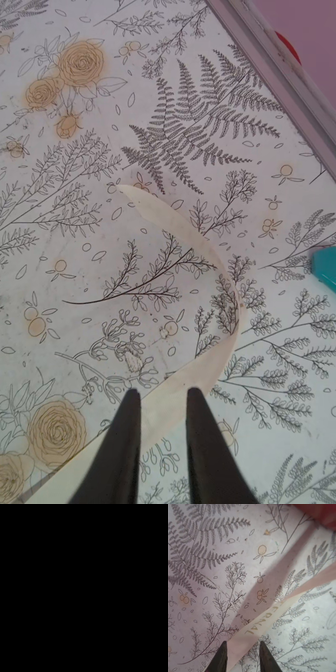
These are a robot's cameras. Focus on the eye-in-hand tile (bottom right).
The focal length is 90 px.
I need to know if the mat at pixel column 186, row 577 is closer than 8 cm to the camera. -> no
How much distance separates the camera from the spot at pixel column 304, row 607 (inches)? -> 3.8
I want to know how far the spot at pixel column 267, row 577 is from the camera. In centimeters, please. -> 9.8
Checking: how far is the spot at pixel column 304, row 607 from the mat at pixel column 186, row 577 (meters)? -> 0.135
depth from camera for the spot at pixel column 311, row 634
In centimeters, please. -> 9.8
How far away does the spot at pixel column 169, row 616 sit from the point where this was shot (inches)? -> 4.6
